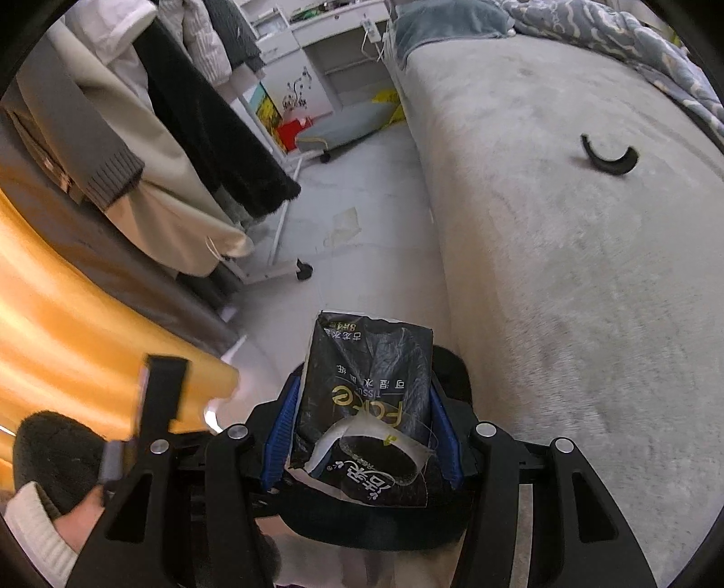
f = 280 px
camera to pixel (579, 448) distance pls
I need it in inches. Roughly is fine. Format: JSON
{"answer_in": 3}
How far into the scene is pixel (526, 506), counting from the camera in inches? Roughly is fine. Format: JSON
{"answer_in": 3}
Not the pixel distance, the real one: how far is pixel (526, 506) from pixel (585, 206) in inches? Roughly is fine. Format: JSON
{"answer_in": 7}
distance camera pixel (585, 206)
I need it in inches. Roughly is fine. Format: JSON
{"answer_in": 5}
